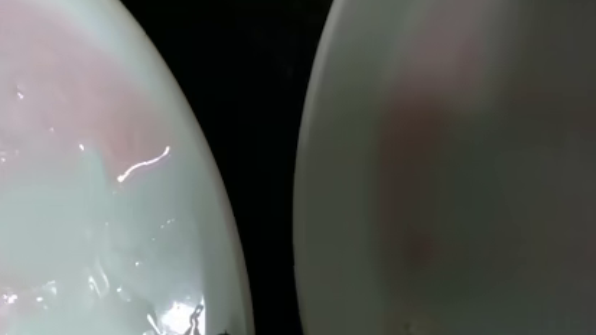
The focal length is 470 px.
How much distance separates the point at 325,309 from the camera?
0.299 feet

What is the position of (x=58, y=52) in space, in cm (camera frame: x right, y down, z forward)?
(-5.2, -2.5, 9.7)

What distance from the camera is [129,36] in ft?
0.311

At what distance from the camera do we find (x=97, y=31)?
0.095 m

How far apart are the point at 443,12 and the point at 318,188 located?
37 millimetres

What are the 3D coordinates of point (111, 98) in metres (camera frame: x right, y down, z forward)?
(-0.039, -0.015, 0.096)

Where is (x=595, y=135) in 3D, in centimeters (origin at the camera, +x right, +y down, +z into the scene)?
(4.9, -0.5, 8.6)

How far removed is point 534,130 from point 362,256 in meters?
0.037

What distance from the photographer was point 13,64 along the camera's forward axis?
3.88 inches

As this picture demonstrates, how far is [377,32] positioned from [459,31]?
1.4 centimetres

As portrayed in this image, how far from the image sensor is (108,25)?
9.5 centimetres

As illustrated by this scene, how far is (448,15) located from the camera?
86mm

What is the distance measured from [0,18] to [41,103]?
0.021 metres

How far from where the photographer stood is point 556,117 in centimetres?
8.7

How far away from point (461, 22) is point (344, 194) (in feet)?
0.117

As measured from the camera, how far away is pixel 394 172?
9.0 cm

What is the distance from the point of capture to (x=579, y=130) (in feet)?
0.283

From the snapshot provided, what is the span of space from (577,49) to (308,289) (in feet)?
0.202
